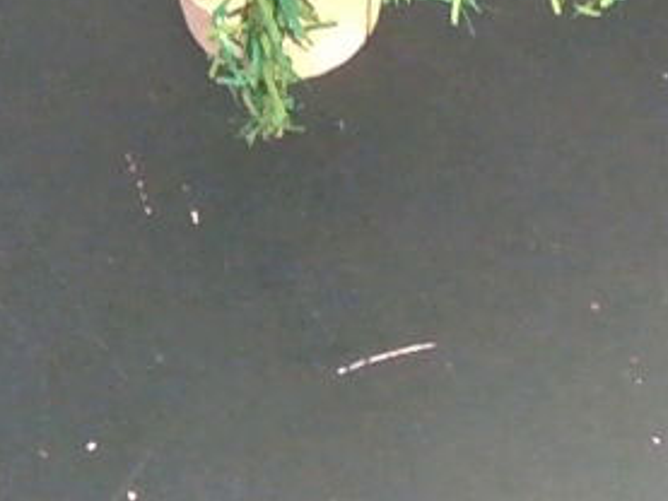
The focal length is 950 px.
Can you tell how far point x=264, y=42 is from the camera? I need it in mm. About 247 mm.
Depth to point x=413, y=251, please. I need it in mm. 413 mm or so.
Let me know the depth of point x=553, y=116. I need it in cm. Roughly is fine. 43 cm from the camera.
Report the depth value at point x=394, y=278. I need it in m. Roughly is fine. About 0.41 m.
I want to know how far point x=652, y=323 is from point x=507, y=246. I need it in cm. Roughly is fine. 7 cm
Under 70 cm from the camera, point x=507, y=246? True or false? true
